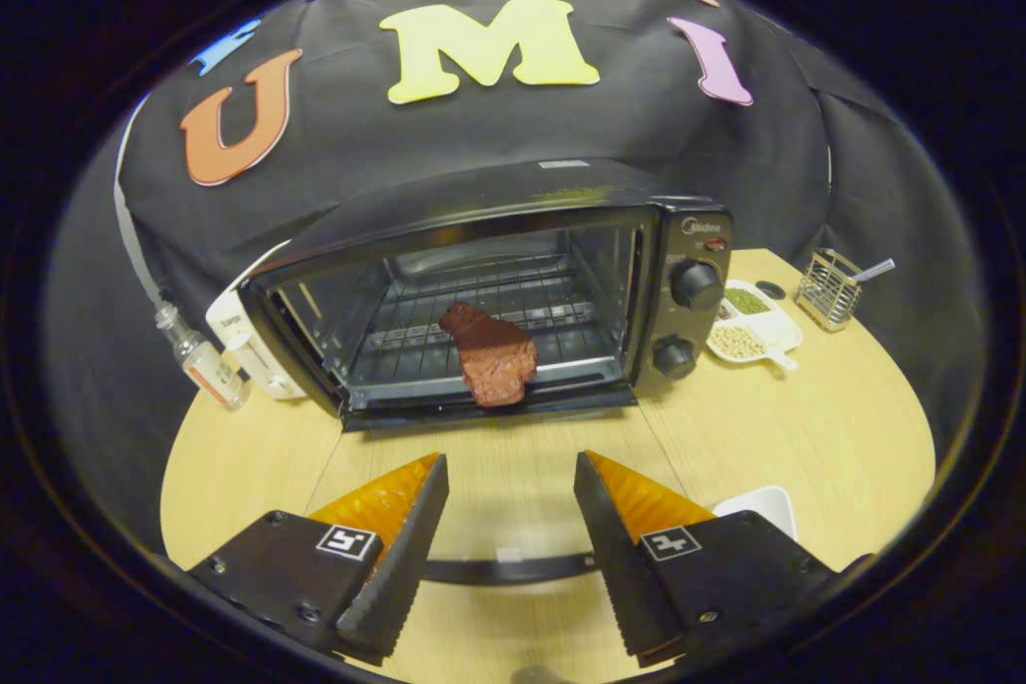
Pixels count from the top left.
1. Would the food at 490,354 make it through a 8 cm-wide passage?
yes
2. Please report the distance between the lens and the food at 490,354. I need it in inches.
approx. 9.5 in
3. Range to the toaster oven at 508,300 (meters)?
approx. 0.354 m
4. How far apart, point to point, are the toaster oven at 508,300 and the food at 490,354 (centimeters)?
approx. 12.9 cm
